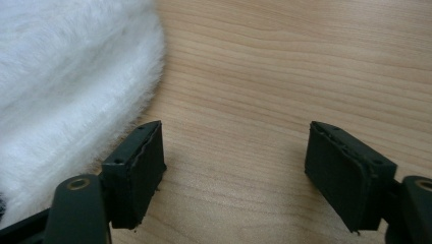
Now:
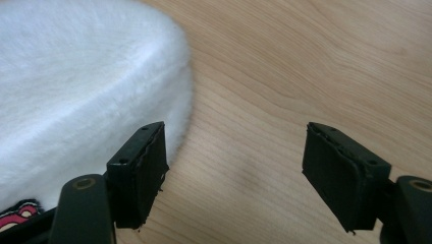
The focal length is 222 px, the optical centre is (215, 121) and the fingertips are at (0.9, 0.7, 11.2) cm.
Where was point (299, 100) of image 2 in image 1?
[281, 31]
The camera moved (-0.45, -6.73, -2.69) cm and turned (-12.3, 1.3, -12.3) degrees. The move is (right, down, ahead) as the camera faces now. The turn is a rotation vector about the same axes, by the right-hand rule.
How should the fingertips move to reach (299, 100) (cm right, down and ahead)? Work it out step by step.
Same point in image 1: (281, 31)
Lens distortion: small
Without the rotation = (281, 31) rotated by (12.3, -1.3, 12.3) degrees = (308, -11)
Parallax in y = -11 − 100 = -111 px
Pixels from centre = -11 − 121 = -132 px
Depth = (focal length × move down − pixels from centre × move ahead) / parallax = (222 × (-6.73) − (-132) × (-2.69)) / (-111) = (-1494.06 − 355.08) / (-111) = -1849.14 / (-111) = 16.7 cm
Right of the camera = (x − centre x) × depth / focal length = (299 − 215) × 16.7 / 222 = 6.3 cm
Down from the camera = (y − centre y) × depth / focal length = (100 − 121) × 16.7 / 222 = -1.6 cm
Offset = (right, down, depth) − fingertips = (6.3, -1.6, 16.7) − (0.9, 0.7, 11.2) = (5.4, -2.3, 5.5) cm
Between the fingers? no
